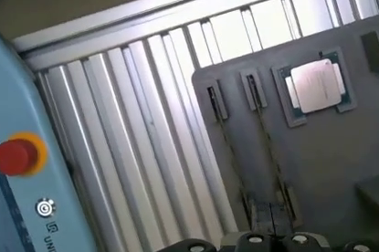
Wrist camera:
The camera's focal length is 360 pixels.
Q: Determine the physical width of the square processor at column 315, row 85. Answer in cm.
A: About 5.1cm, judging by the image.
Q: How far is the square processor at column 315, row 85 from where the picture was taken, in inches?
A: That's 12.6in.
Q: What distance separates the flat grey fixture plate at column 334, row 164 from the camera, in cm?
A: I'd say 33.6cm.
